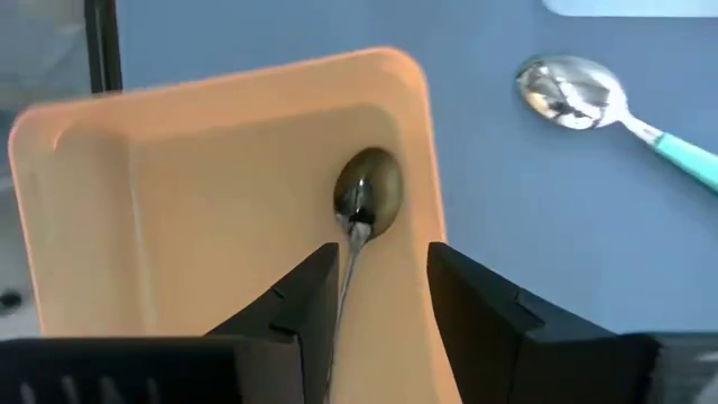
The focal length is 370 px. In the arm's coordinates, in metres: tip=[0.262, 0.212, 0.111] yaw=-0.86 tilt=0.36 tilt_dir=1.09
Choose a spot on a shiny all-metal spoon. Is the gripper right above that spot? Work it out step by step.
Shiny all-metal spoon: pixel (366, 200)
Where the gripper would land: (400, 230)
Error right in the picture ≈ -0.018 m
Error up in the picture ≈ 0.018 m
Picture right, in the arm's axes = (cos(yaw), sin(yaw)) = (cos(-0.86), sin(-0.86)) = (0.652, -0.758)
Picture up, in the arm's axes = (-sin(yaw), cos(yaw)) = (0.758, 0.652)
Move = error right · picture right + error up · picture up = -0.018 · (0.652, -0.758) + 0.018 · (0.758, 0.652) = (0.002, 0.025) m
Goal = tip + move = (0.262, 0.212) + (0.002, 0.025) = (0.264, 0.237) m
Distance to move = √(0.002² + 0.025²) = 0.025 m
Lined up (within 0.02 m)? 0.025 ≥ 0.02, so no
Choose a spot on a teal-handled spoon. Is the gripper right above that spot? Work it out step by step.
Teal-handled spoon: pixel (605, 107)
Where the gripper would land: (400, 230)
Error right in the picture ≈ 0.115 m
Error up in the picture ≈ 0.070 m
Picture right, in the arm's axes = (cos(yaw), sin(yaw)) = (cos(-0.86), sin(-0.86)) = (0.652, -0.758)
Picture up, in the arm's axes = (-sin(yaw), cos(yaw)) = (0.758, 0.652)
Move = error right · picture right + error up · picture up = 0.115 · (0.652, -0.758) + 0.070 · (0.758, 0.652) = (0.128, -0.042) m
Goal = tip + move = (0.262, 0.212) + (0.128, -0.042) = (0.390, 0.170) m
Distance to move = √(0.128² + (-0.042)²) = 0.135 m
Lined up (within 0.02 m)? 0.135 ≥ 0.02, so no
